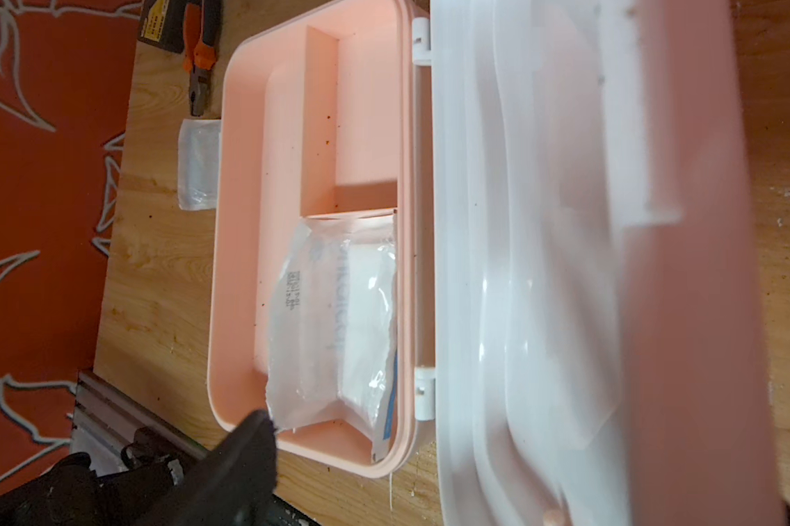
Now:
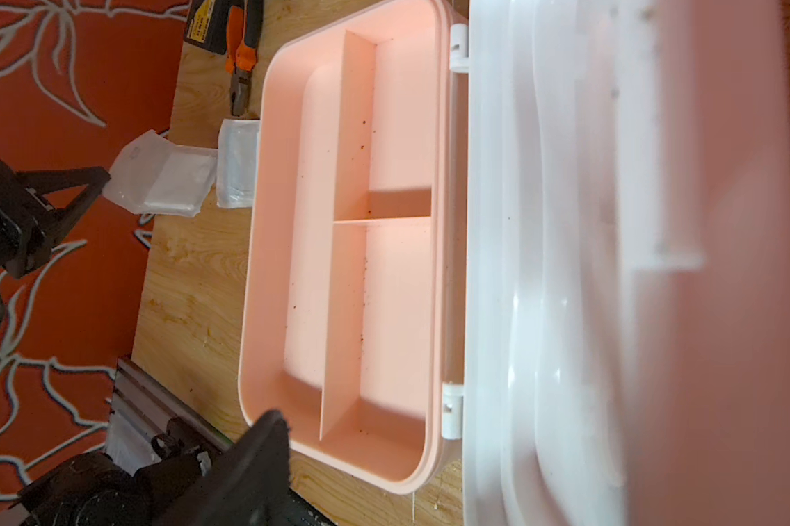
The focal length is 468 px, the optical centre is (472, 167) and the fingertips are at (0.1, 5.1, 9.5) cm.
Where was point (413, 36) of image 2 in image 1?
[375, 30]
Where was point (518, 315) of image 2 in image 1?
[487, 296]
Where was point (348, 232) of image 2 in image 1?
[314, 227]
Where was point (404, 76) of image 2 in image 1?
[367, 70]
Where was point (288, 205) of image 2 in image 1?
[253, 203]
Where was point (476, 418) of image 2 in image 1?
[448, 398]
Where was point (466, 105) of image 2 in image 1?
[430, 97]
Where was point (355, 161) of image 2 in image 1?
[320, 157]
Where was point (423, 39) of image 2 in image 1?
[385, 34]
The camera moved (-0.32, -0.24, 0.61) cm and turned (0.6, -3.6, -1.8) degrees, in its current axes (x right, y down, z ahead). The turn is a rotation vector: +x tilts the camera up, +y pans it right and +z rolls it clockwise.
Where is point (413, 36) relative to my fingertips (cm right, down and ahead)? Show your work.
In image 1: (375, 30)
Lens distortion: small
Without the rotation = (375, 30) rotated by (-0.6, 3.6, 1.8) degrees = (410, 34)
Shift in x = 410 - 413 = -3 px, too small to triangulate
Depth ~ 26.9 cm
Right of the camera ~ -3.4 cm
Down from the camera ~ -7.0 cm
From the fingertips = (right, down, depth) - fingertips = (-3.4, -7.0, 26.9) - (0.1, 5.1, 9.5) = (-3.5, -12.1, 17.4) cm
If I closed now, would that point be between the fingertips? no
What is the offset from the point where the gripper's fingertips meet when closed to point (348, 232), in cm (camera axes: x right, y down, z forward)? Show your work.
In image 1: (314, 227)
Lens distortion: small
Without the rotation = (314, 227) rotated by (-0.6, 3.6, 1.8) degrees = (344, 226)
Shift in y = 226 - 232 = -6 px, too small to triangulate
Depth ~ 26.8 cm
Right of the camera ~ -7.1 cm
Down from the camera ~ 3.5 cm
From the fingertips = (right, down, depth) - fingertips = (-7.1, 3.5, 26.8) - (0.1, 5.1, 9.5) = (-7.2, -1.6, 17.3) cm
If I closed now, would that point be between the fingertips? no
